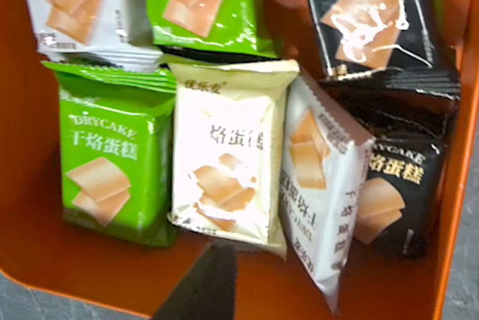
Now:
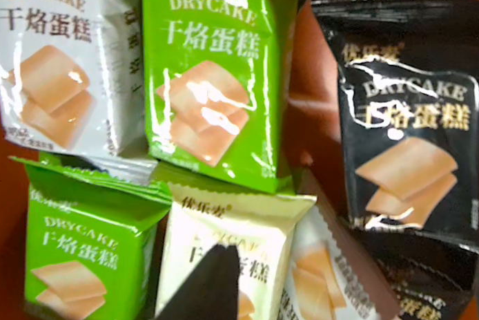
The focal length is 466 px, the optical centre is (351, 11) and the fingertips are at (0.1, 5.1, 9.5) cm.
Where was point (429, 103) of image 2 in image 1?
out of view
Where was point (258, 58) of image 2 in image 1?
out of view
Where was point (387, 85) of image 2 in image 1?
out of view
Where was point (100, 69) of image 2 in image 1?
out of view
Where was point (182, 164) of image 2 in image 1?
[180, 44]
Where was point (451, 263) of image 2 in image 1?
[425, 115]
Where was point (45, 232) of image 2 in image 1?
[75, 132]
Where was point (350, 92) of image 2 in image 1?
out of view
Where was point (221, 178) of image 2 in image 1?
[213, 49]
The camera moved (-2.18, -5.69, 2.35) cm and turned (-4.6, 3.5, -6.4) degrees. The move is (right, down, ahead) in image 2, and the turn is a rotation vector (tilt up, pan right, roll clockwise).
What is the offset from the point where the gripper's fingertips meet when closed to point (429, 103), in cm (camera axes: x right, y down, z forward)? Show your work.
Match in image 1: out of view, so can't triangulate
Depth ≈ 13.0 cm
Right of the camera ≈ 2.2 cm
Down from the camera ≈ 2.4 cm
From the fingertips = (right, down, depth) - fingertips = (2.2, 2.4, 13.0) - (0.1, 5.1, 9.5) = (2.1, -2.7, 3.5) cm
Between the fingers? no
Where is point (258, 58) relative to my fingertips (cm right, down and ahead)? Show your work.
Match in image 1: out of view, so can't triangulate
Depth ≈ 13.7 cm
Right of the camera = (x - centre x) × depth / focal length = (258 - 351) × 13.7 / 466 = -2.7 cm
Down from the camera = (y - centre y) × depth / focal length = (58 - 11) × 13.7 / 466 = 1.4 cm
From the fingertips = (right, down, depth) - fingertips = (-2.7, 1.4, 13.7) - (0.1, 5.1, 9.5) = (-2.8, -3.7, 4.2) cm
Between the fingers? no
